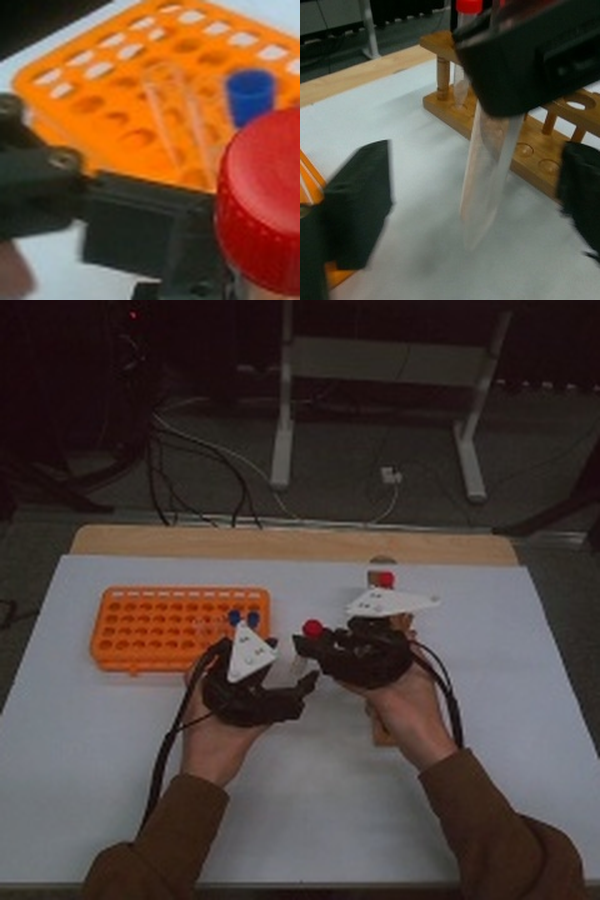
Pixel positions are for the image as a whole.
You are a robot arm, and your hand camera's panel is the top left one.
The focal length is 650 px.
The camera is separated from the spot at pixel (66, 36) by 0.505 m.
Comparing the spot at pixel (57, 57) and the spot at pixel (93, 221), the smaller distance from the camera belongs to the spot at pixel (93, 221).
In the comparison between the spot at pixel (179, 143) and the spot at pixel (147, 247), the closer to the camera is the spot at pixel (147, 247).
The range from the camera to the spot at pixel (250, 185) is 0.075 m.
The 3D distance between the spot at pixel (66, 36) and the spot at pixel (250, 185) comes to 0.444 m.
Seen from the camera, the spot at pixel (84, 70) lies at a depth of 0.370 m.
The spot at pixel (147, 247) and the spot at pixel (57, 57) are 0.251 m apart.
